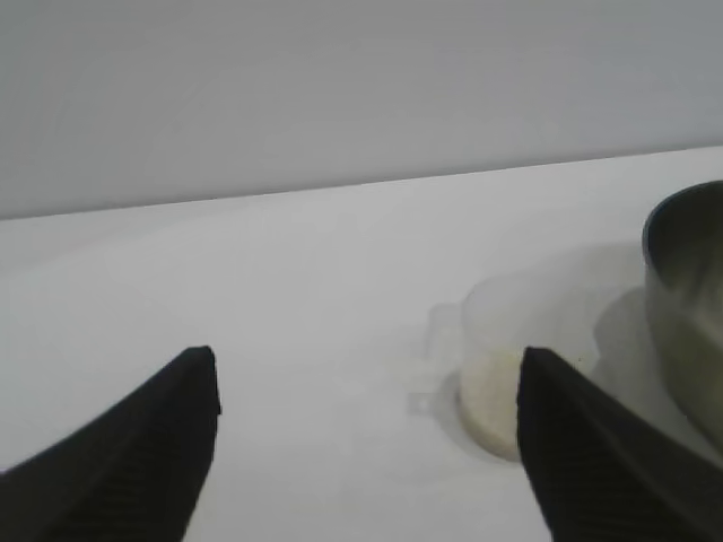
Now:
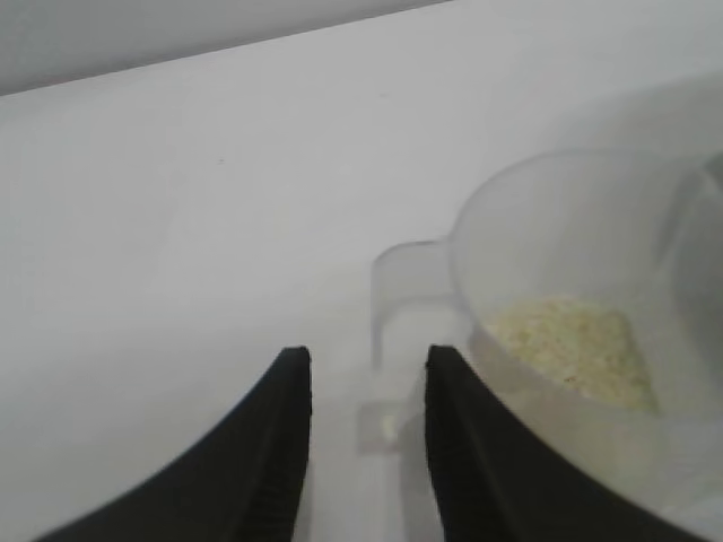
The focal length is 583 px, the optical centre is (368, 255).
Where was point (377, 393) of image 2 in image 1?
[416, 394]
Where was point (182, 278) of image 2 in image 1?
[308, 324]
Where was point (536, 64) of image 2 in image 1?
[533, 221]
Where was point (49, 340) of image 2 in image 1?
[236, 348]
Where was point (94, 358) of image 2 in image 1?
[262, 360]
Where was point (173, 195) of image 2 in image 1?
[302, 277]
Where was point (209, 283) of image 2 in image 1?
[324, 329]
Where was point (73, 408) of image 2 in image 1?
[253, 382]
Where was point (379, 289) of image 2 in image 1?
[421, 342]
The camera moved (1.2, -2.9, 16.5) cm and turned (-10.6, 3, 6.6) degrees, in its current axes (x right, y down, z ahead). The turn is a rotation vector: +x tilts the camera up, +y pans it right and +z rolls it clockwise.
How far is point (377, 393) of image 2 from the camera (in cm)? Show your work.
Same point in image 1: (416, 394)
Lens distortion: small
Without the rotation = (416, 394) rotated by (10.6, -3, -6.6) degrees = (394, 279)
Parallax in y = 279 - 393 = -114 px
Pixels from centre = 279 - 255 = 24 px
Depth = (focal length * move down - pixels from centre * move ahead) / parallax = (583 * (-2.9) - 24 * 16.5) / (-114) = (-1690.7 - 396) / (-114) = -2086.7 / (-114) = 18.3 cm
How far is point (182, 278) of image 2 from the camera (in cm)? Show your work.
Same point in image 1: (308, 324)
Lens distortion: small
Without the rotation = (308, 324) rotated by (10.6, -3, -6.6) degrees = (280, 224)
Parallax in x = 280 - 182 = 98 px
Pixels from centre = 280 - 368 = -88 px
Depth = (focal length * move right - pixels from centre * move ahead) / parallax = (583 * 1.2 - (-88) * 16.5) / 98 = (699.6 - (-1452)) / 98 = 2151.6 / 98 = 22.0 cm
